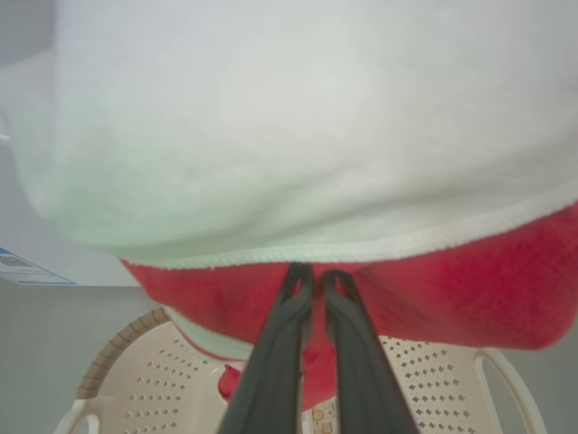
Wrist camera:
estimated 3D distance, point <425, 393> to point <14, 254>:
392 mm
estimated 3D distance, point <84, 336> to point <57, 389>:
57 mm
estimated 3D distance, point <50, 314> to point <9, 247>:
134 mm
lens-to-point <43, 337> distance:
357 mm
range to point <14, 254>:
290 mm
